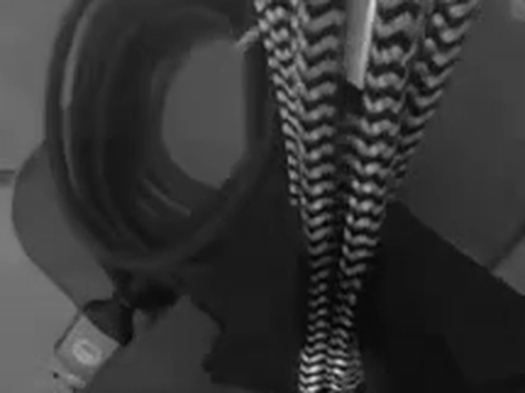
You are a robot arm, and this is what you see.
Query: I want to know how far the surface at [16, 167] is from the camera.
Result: 23.8 centimetres.
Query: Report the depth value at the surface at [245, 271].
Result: 8.2 centimetres.
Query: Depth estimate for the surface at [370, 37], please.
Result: 7.9 centimetres.
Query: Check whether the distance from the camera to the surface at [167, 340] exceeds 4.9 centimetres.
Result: Yes.
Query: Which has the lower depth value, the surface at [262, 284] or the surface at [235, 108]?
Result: The surface at [262, 284].
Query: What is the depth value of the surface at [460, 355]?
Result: 6.9 centimetres.
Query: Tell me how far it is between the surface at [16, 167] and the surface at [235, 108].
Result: 7.5 centimetres.
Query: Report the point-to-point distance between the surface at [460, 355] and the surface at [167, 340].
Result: 2.4 centimetres.
